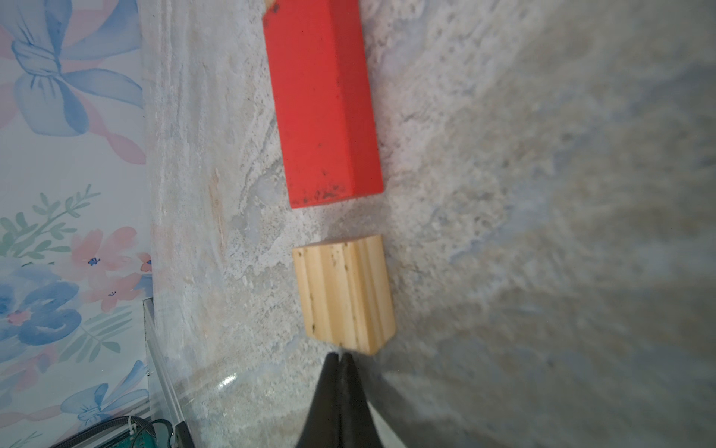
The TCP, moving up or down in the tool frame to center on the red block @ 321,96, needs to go 9cm up.
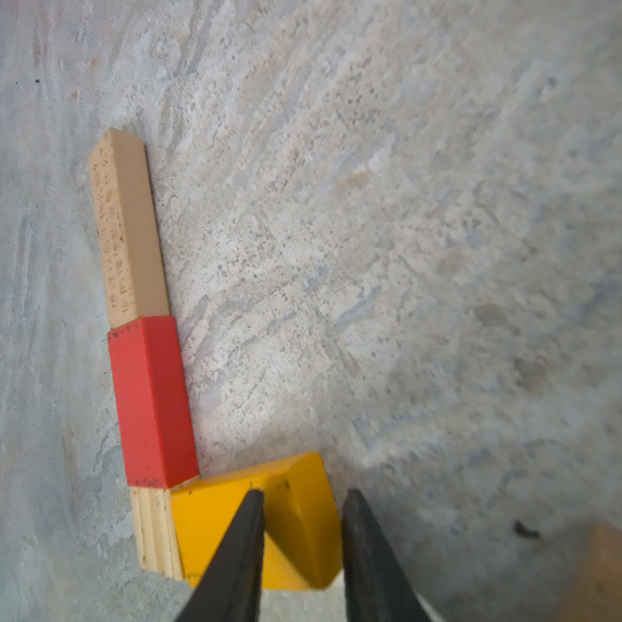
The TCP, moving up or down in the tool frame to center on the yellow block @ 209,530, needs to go 2cm down.
